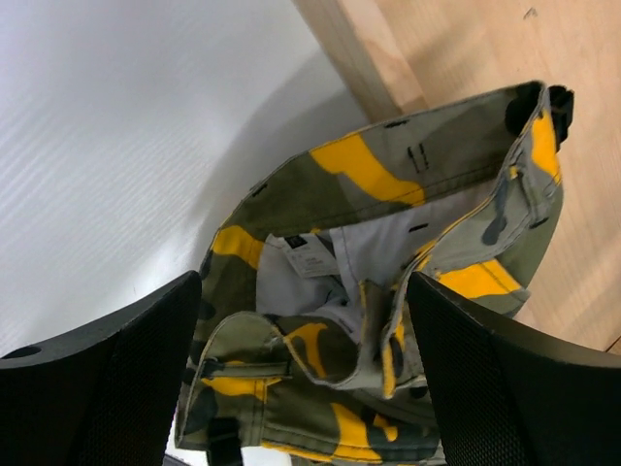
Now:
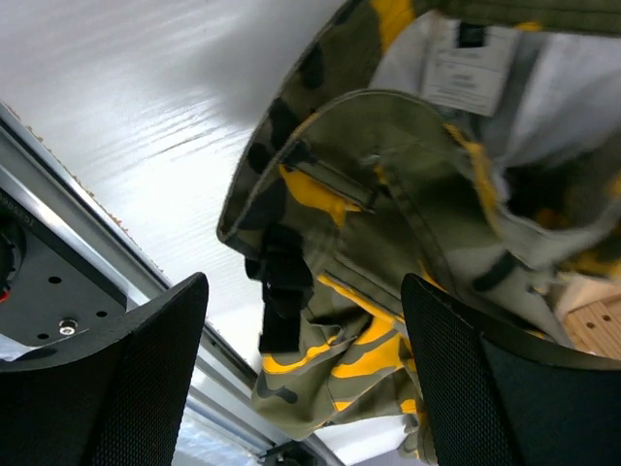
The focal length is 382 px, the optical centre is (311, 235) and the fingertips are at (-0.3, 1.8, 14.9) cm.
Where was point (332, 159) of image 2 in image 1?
[241, 357]
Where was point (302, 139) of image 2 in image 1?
[209, 357]
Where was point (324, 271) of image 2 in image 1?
[262, 439]
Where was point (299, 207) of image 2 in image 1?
[229, 399]
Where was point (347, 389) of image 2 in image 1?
out of view
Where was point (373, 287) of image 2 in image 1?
[303, 439]
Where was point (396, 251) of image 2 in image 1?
[311, 404]
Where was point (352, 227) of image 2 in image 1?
[276, 396]
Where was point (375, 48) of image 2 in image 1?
[245, 270]
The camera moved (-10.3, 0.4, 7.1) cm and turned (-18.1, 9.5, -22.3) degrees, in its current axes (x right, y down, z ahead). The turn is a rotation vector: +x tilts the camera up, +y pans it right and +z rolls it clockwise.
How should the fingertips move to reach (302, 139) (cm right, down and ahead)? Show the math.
Same point in image 1: (209, 357)
Lens distortion: small
Without the rotation = (209, 357) rotated by (18.1, -9.5, 22.3) degrees = (126, 178)
Shift in x = 126 - 302 = -176 px
Pixels from centre = 126 - 311 = -185 px
Depth = (focal length * move right - pixels from centre * move ahead) / shift = (382 * (-10.3) - (-185) * 7.1) / (-176) = (-3934.6 - (-1313.5)) / (-176) = -2621.1 / (-176) = 14.9 cm
Right of the camera = (x - centre x) * depth / focal length = (302 - 311) * 14.9 / 382 = -0.4 cm
Down from the camera = (y - centre y) * depth / focal length = (139 - 235) * 14.9 / 382 = -3.7 cm
From the fingertips = (right, down, depth) - fingertips = (-0.4, -3.7, 14.9) - (-0.3, 1.8, 14.9) = (-0.1, -5.5, 0.0) cm
Is that point where the fingertips would close? no
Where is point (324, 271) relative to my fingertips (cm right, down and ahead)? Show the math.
Same point in image 1: (262, 439)
Lens distortion: small
Without the rotation = (262, 439) rotated by (18.1, -9.5, 22.3) degrees = (156, 268)
Shift in x = 156 - 324 = -168 px
Pixels from centre = 156 - 311 = -155 px
Depth = (focal length * move right - pixels from centre * move ahead) / shift = (382 * (-10.3) - (-155) * 7.1) / (-168) = (-3934.6 - (-1100.5)) / (-168) = -2834.1 / (-168) = 16.9 cm
Right of the camera = (x - centre x) * depth / focal length = (324 - 311) * 16.9 / 382 = 0.6 cm
Down from the camera = (y - centre y) * depth / focal length = (271 - 235) * 16.9 / 382 = 1.6 cm
From the fingertips = (right, down, depth) - fingertips = (0.6, 1.6, 16.9) - (-0.3, 1.8, 14.9) = (0.9, -0.2, 2.0) cm
Is that point where the fingertips would close? maybe
